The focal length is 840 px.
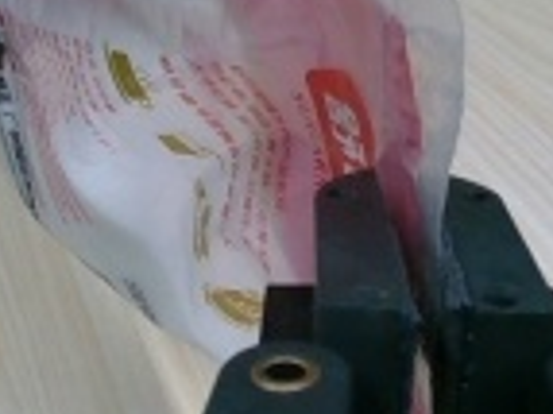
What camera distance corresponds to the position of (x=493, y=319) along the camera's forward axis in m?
0.078

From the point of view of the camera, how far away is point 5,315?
1.096 feet

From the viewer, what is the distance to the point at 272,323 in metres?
0.092

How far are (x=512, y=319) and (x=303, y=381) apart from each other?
0.070 ft

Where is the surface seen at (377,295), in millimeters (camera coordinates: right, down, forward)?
(10, 9, 81)

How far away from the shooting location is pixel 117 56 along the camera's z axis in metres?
0.186

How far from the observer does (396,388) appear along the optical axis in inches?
3.14

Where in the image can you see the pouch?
(187,133)

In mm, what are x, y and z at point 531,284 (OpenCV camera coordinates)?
(25, 8, 82)

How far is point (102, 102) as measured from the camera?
7.60 inches

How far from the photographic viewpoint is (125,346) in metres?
0.319

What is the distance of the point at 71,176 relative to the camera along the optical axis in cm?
20.4

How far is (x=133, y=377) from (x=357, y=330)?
24.3 cm
